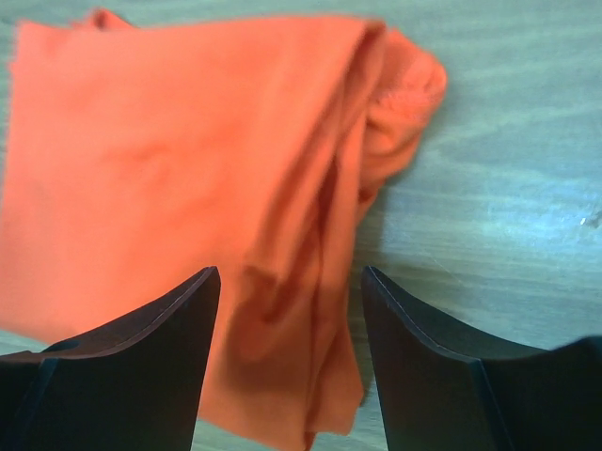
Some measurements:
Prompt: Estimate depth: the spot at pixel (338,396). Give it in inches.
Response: Depth: 6.1 inches.

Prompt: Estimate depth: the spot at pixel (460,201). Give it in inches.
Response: Depth: 6.3 inches.

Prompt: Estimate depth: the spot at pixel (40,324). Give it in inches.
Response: Depth: 7.7 inches.

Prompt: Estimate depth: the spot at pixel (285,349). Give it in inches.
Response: Depth: 5.8 inches.

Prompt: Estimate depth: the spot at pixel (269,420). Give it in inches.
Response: Depth: 6.0 inches.

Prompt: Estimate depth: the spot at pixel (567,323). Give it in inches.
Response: Depth: 5.8 inches.

